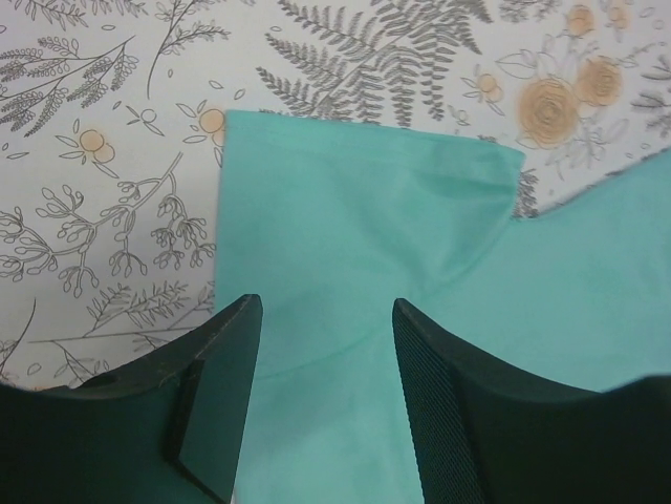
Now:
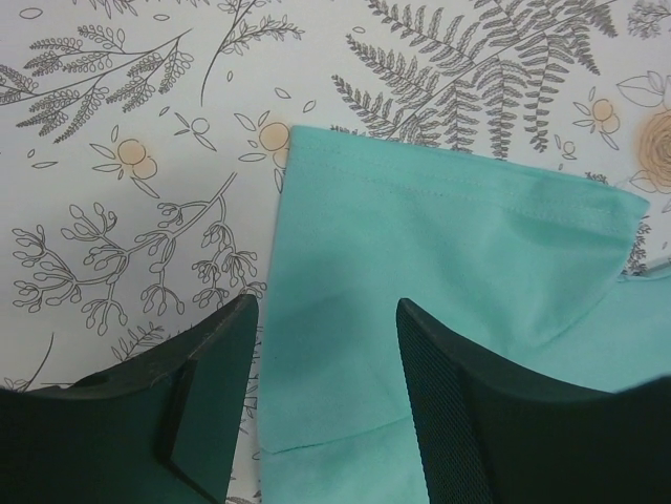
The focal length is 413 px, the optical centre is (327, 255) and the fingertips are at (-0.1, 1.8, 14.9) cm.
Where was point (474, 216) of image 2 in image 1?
[385, 176]
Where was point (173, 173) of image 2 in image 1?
[128, 156]
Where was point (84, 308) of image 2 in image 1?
[60, 275]
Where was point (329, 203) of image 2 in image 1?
[262, 173]
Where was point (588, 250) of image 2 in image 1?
[482, 198]
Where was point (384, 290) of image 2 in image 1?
[315, 242]
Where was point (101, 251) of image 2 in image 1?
[71, 225]
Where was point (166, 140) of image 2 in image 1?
[120, 129]
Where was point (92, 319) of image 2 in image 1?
[68, 284]
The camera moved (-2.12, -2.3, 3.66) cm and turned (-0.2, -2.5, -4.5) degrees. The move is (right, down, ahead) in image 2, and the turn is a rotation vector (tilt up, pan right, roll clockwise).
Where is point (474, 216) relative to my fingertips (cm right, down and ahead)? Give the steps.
In image 1: (385, 176)
Lens distortion: small
Without the rotation = (385, 176) rotated by (0.2, 2.5, 4.5) degrees = (410, 179)
Shift in x = 410 - 474 = -64 px
Pixels from centre = 410 - 327 = 83 px
Depth = (focal length * move right - pixels from centre * move ahead) / shift = (413 * (-2.12) - 83 * 3.66) / (-64) = (-875.56 - 303.78) / (-64) = -1179.34 / (-64) = 18.4 cm
Right of the camera = (x - centre x) * depth / focal length = (474 - 327) * 18.4 / 413 = 6.5 cm
Down from the camera = (y - centre y) * depth / focal length = (216 - 255) * 18.4 / 413 = -1.7 cm
From the fingertips = (right, down, depth) - fingertips = (6.5, -1.7, 18.4) - (-0.1, 1.8, 14.9) = (6.6, -3.5, 3.5) cm
Between the fingers? no
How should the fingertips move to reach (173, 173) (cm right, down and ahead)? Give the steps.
In image 1: (128, 156)
Lens distortion: small
Without the rotation = (128, 156) rotated by (0.2, 2.5, 4.5) degrees = (158, 142)
Shift in y = 142 - 173 = -31 px
Pixels from centre = 142 - 255 = -113 px
Depth = (focal length * move down - pixels from centre * move ahead) / shift = (413 * (-2.3) - (-113) * 3.66) / (-31) = (-949.9 - (-413.58)) / (-31) = -536.32 / (-31) = 17.3 cm
Right of the camera = (x - centre x) * depth / focal length = (173 - 327) * 17.3 / 413 = -6.5 cm
Down from the camera = (y - centre y) * depth / focal length = (173 - 255) * 17.3 / 413 = -3.4 cm
From the fingertips = (right, down, depth) - fingertips = (-6.5, -3.4, 17.3) - (-0.1, 1.8, 14.9) = (-6.4, -5.2, 2.4) cm
Between the fingers? no
